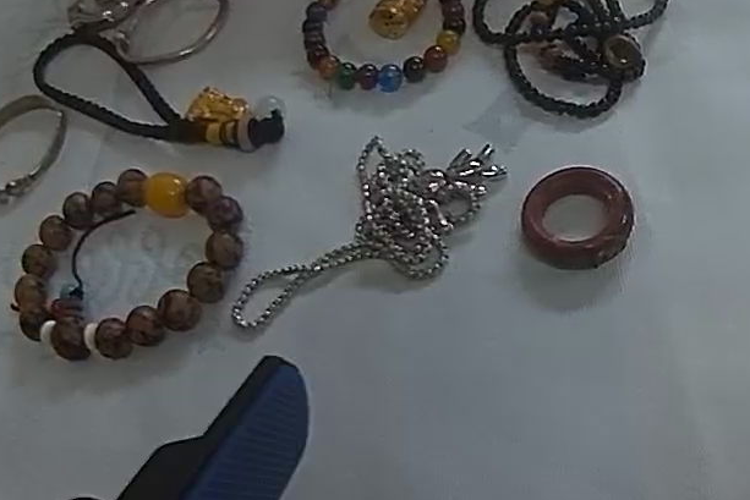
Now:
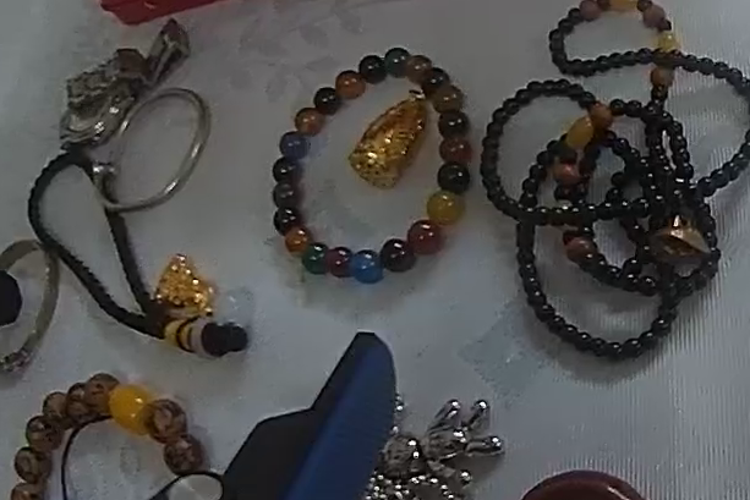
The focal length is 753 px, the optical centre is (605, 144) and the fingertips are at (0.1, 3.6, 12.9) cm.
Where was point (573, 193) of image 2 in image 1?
[545, 28]
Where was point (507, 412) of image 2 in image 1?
[505, 154]
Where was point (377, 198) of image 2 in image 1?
[388, 43]
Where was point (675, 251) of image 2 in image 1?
[618, 58]
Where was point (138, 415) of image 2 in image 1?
[177, 191]
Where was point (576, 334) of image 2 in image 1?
[556, 103]
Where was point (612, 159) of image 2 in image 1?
[567, 13]
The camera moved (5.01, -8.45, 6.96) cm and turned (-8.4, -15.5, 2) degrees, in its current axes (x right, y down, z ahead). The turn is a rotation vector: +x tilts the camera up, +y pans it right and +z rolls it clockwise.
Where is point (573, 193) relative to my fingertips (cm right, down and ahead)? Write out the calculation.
Same point in image 1: (545, 28)
Lens distortion: small
With the camera's turn undone = (545, 28) rotated by (8.4, 15.5, -2) degrees = (746, -93)
Parallax in y = -93 - 193 = -286 px
Pixels from centre = -93 - 144 = -237 px
Depth = (focal length × move down - pixels from centre × move ahead) / parallax = (753 × (-8.45) - (-237) × 6.96) / (-286) = (-6362.85 - (-1649.52)) / (-286) = -4713.33 / (-286) = 16.5 cm
Right of the camera = (x - centre x) × depth / focal length = (573 - 605) × 16.5 / 753 = -0.7 cm
Down from the camera = (y - centre y) × depth / focal length = (193 - 144) × 16.5 / 753 = 1.1 cm
From the fingertips = (right, down, depth) - fingertips = (-0.7, 1.1, 16.5) - (0.1, 3.6, 12.9) = (-0.8, -2.5, 3.6) cm
Between the fingers? no
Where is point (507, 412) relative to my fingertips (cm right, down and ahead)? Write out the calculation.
Same point in image 1: (505, 154)
Lens distortion: small
With the camera's turn undone = (505, 154) rotated by (8.4, 15.5, -2) degrees = (709, 42)
Parallax in y = 42 - 412 = -370 px
Pixels from centre = 42 - 144 = -102 px
Depth = (focal length × move down - pixels from centre × move ahead) / parallax = (753 × (-8.45) - (-102) × 6.96) / (-370) = (-6362.85 - (-709.92)) / (-370) = -5652.93 / (-370) = 15.3 cm
Right of the camera ≈ -2.1 cm
Down from the camera ≈ 5.7 cm
From the fingertips = (right, down, depth) - fingertips = (-2.1, 5.7, 15.3) - (0.1, 3.6, 12.9) = (-2.2, 2.1, 2.4) cm
Between the fingers? no
